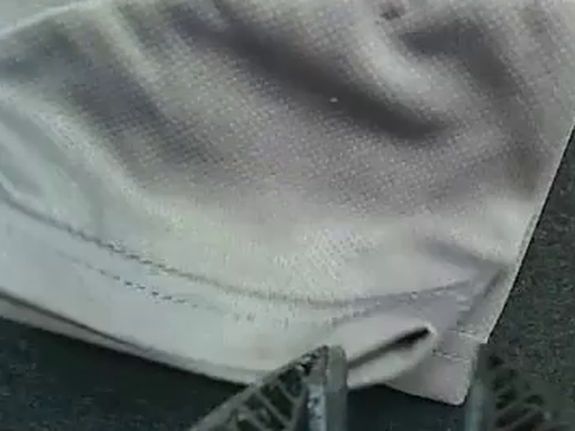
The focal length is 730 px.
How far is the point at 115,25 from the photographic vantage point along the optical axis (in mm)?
150

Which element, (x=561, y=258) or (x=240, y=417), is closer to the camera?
(x=240, y=417)

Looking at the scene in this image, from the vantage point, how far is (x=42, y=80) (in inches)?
6.16

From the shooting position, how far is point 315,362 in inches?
5.10

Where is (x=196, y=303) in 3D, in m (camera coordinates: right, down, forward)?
(-0.019, 0.019, 0.162)

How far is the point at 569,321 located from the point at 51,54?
0.134m

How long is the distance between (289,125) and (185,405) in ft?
0.248

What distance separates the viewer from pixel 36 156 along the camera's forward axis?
15.9cm

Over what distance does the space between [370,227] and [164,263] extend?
0.147 feet

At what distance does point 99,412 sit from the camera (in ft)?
0.614

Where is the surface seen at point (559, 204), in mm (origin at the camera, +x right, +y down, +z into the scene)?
(66, -3, 175)

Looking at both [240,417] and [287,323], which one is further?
[287,323]

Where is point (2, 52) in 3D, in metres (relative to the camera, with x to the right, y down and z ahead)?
(-0.056, -0.032, 0.156)

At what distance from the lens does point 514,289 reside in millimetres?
177

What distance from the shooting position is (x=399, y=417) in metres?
0.187

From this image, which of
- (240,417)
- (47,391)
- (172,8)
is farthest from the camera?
(47,391)

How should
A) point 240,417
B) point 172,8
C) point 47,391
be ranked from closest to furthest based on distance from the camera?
1. point 240,417
2. point 172,8
3. point 47,391

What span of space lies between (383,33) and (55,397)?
0.403 ft

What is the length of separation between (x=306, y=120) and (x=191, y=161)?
2.6 cm

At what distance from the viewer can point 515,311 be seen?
17.9cm

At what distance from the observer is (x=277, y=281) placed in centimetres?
15.9

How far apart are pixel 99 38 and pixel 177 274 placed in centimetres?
5.0

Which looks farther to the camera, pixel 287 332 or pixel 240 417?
pixel 287 332
